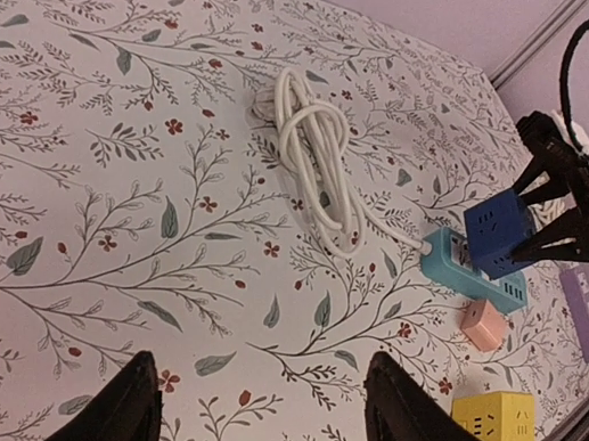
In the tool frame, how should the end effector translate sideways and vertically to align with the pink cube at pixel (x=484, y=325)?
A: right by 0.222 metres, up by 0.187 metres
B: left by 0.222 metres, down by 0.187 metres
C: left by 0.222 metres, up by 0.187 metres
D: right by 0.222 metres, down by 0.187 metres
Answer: D: right by 0.222 metres, down by 0.187 metres
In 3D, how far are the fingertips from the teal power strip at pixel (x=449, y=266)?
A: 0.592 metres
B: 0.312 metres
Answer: B: 0.312 metres
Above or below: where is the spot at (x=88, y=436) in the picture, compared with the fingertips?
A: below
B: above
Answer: A: below
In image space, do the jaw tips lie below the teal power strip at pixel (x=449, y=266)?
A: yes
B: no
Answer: A: yes
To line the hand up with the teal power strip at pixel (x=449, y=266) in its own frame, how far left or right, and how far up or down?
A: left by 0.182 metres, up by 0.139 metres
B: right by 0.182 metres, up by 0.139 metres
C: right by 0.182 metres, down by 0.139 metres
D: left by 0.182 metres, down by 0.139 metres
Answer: C: right by 0.182 metres, down by 0.139 metres
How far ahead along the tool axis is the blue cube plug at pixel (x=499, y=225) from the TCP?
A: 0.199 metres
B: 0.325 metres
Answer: A: 0.199 metres
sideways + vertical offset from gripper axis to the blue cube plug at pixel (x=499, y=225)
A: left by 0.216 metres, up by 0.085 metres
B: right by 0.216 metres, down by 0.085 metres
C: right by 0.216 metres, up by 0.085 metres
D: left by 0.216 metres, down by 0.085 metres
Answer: B: right by 0.216 metres, down by 0.085 metres
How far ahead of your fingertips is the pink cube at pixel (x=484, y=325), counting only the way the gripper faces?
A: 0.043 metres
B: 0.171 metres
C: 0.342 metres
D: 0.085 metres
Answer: B: 0.171 metres
